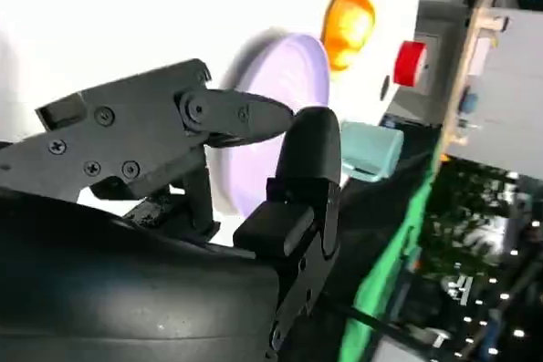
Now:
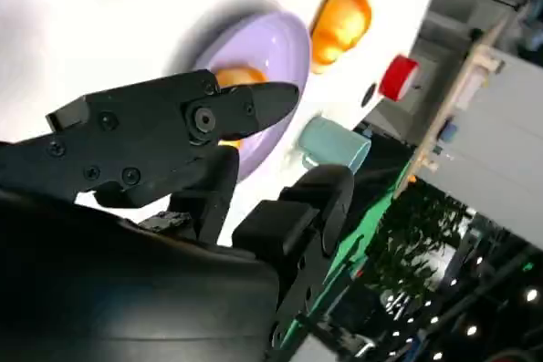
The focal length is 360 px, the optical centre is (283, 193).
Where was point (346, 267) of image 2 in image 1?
[403, 262]
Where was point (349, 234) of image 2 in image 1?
[398, 228]
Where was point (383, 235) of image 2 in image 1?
[429, 222]
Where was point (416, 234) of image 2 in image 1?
[461, 213]
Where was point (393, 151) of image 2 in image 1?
[419, 136]
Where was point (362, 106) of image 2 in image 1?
[381, 99]
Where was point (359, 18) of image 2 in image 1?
[364, 17]
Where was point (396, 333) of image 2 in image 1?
[467, 318]
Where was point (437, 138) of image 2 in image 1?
[459, 111]
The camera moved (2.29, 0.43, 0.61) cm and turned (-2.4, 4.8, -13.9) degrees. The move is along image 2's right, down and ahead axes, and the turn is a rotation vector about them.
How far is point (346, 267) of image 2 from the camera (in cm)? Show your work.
In image 1: (403, 262)
Lens distortion: small
With the camera's turn undone = (403, 262) rotated by (2.4, -4.8, 13.9) degrees = (352, 268)
Parallax in x = 352 − 346 = 6 px, too small to triangulate
Depth by eye ≈ 147.7 cm
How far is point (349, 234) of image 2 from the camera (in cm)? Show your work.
In image 1: (398, 228)
Lens distortion: small
With the camera's turn undone = (398, 228) rotated by (2.4, -4.8, 13.9) degrees = (356, 235)
Parallax in x = 356 − 349 = 7 px, too small to triangulate
Depth by eye ≈ 105.4 cm
